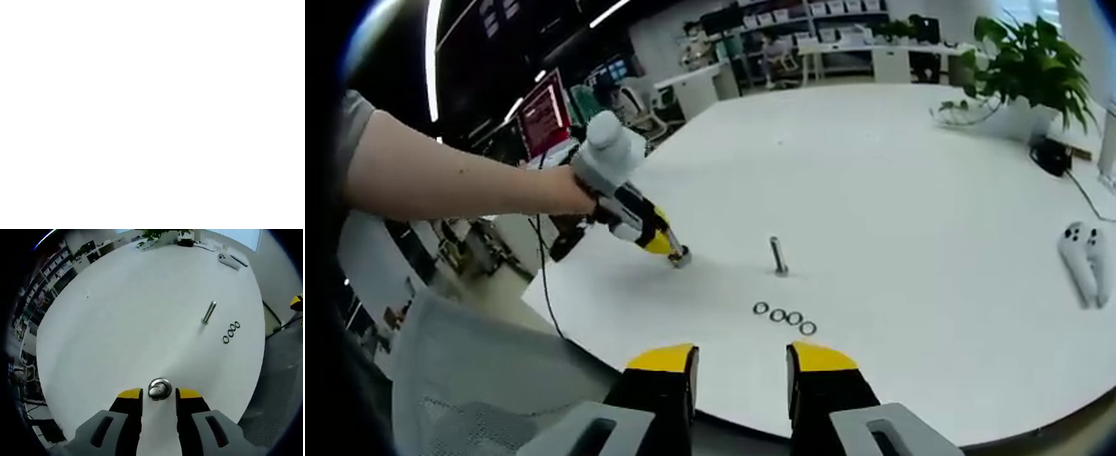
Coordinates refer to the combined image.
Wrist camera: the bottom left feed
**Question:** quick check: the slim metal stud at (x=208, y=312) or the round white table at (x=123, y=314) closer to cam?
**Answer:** the slim metal stud

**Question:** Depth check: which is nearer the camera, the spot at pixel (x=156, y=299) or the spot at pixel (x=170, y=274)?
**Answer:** the spot at pixel (x=156, y=299)

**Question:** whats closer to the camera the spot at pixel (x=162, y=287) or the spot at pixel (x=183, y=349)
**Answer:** the spot at pixel (x=183, y=349)

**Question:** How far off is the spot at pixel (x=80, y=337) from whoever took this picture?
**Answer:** 223 millimeters

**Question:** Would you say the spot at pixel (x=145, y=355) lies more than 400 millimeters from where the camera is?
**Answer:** no

